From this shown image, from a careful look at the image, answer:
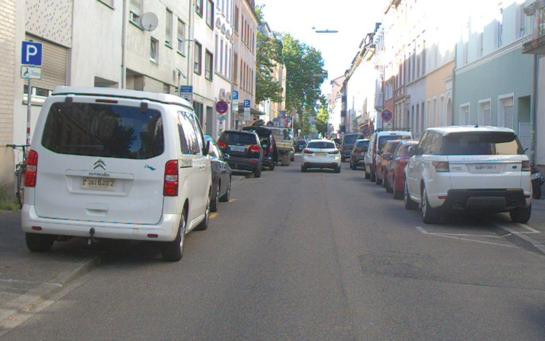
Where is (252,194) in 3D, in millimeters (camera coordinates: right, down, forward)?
(-517, 601, 21701)

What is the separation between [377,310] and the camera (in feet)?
23.6

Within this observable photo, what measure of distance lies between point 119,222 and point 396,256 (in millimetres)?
3478

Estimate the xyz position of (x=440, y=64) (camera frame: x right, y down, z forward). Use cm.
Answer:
(818, -490, 3937)

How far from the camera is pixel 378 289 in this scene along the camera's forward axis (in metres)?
8.30

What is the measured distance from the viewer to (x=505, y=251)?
36.9 ft

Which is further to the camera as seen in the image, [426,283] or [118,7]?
[118,7]

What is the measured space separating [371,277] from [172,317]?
255 cm

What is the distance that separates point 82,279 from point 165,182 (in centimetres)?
138

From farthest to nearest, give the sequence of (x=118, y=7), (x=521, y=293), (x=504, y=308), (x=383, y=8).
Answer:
(x=383, y=8)
(x=118, y=7)
(x=521, y=293)
(x=504, y=308)

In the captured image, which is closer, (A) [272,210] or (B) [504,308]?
(B) [504,308]

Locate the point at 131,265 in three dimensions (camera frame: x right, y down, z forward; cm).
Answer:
(-168, 107, 996)

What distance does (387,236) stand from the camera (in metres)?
12.6

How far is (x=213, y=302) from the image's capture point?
25.0 ft

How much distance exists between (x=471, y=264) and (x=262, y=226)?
464 cm

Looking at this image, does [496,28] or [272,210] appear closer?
[272,210]

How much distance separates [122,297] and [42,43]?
11165 millimetres

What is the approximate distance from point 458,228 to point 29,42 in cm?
946

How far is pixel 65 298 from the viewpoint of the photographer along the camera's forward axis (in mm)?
8103

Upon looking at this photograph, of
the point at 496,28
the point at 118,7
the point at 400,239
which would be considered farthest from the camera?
the point at 496,28

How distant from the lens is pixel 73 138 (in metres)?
9.68

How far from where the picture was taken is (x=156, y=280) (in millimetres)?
8916

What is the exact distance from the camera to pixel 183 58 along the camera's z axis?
1434 inches
